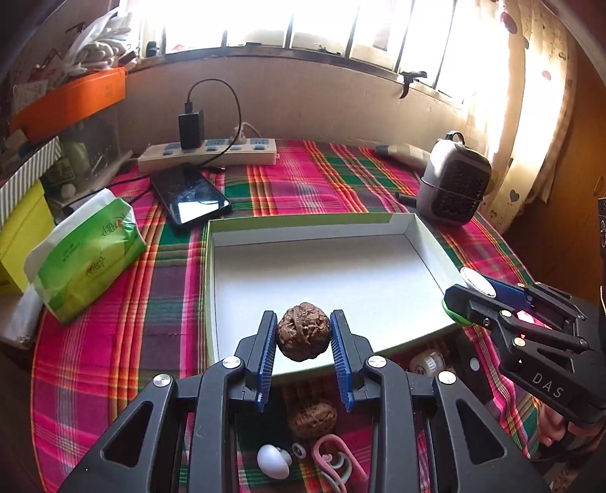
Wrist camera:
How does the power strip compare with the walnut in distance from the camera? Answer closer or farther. farther
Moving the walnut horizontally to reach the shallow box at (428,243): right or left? right
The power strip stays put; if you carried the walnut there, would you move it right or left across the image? left
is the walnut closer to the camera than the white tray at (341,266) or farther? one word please closer
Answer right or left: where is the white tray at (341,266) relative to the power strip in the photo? right
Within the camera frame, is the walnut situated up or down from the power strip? down
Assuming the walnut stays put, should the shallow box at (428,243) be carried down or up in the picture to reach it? down
